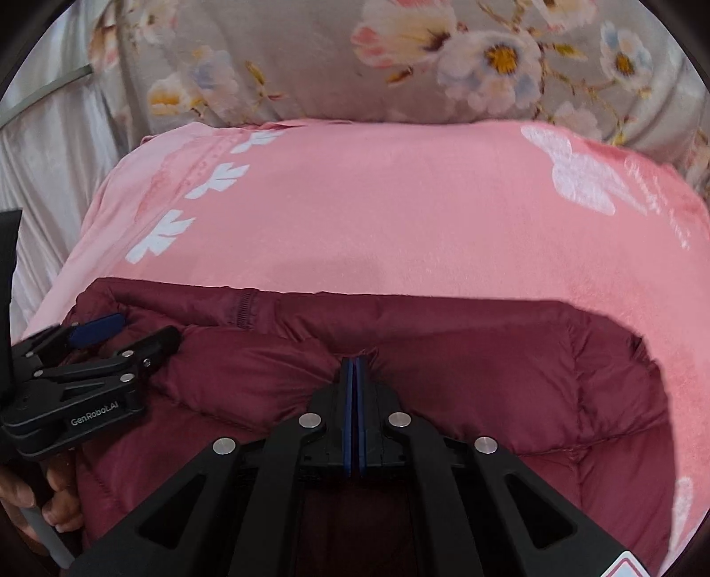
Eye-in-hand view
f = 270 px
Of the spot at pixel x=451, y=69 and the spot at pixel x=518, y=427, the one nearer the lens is the spot at pixel x=518, y=427.
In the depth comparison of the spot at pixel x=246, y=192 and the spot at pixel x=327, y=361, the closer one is the spot at pixel x=327, y=361.
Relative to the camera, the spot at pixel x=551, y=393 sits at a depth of 90 mm.
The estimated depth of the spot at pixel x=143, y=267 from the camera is 275 mm.
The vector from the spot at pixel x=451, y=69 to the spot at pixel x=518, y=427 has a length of 518 mm.
